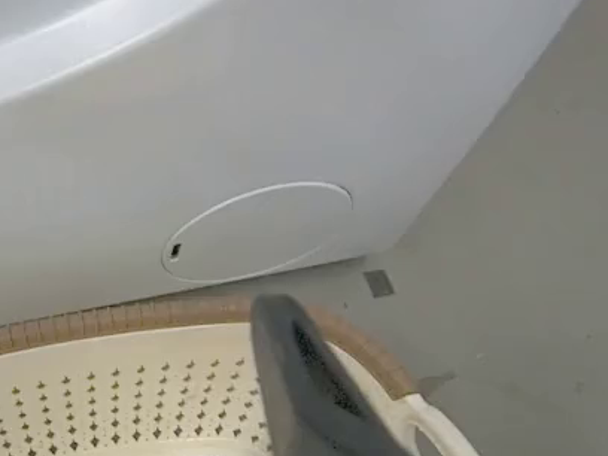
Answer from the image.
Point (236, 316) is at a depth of 33 centimeters.
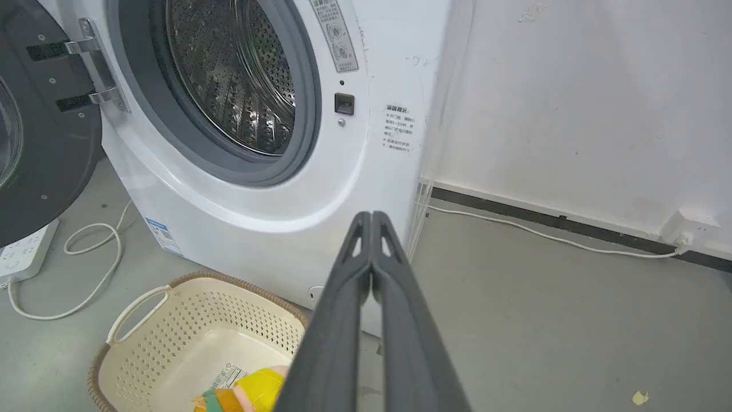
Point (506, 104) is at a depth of 71 centimeters.
